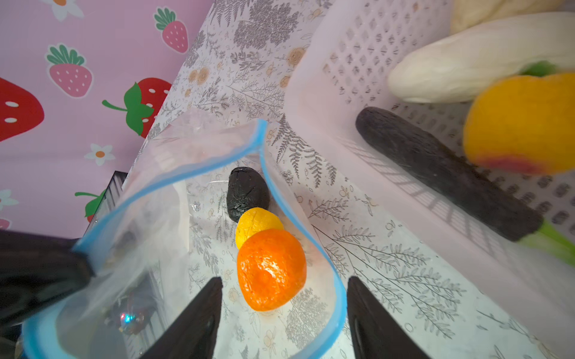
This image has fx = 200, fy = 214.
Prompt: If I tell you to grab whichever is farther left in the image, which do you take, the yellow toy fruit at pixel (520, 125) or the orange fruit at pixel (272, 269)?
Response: the orange fruit

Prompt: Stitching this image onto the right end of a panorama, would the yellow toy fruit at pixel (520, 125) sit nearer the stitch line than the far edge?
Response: no

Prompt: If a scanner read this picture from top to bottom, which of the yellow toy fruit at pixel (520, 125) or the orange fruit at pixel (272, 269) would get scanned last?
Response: the orange fruit

